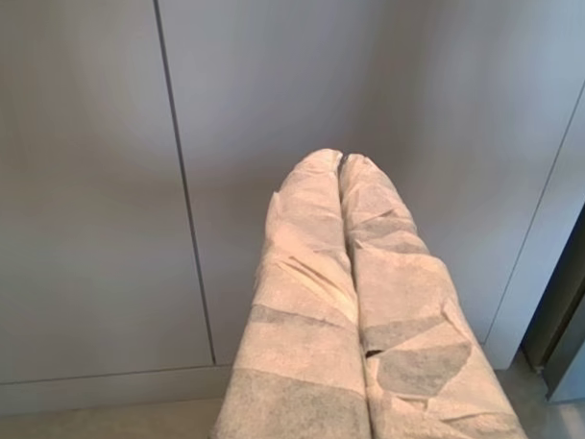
Query: Would you say point (537, 207) sits under 1 metre away from the camera?
Result: yes
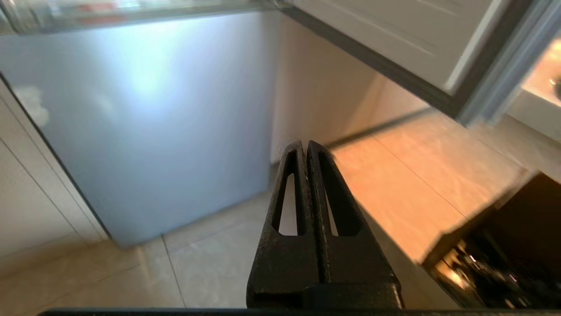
Query: Would you say point (514, 46) sits under 0.6 metres away from the camera?
Result: yes
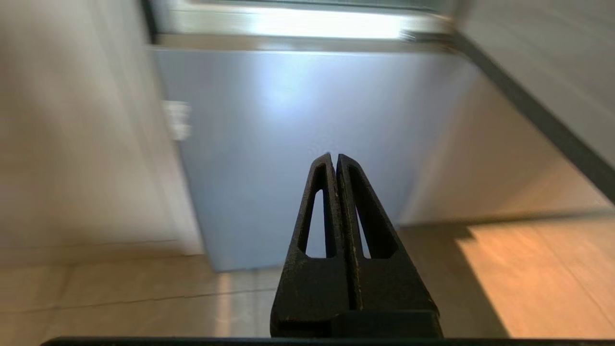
Query: Would you say point (463, 198) sits under 2 metres away from the camera?
Result: yes
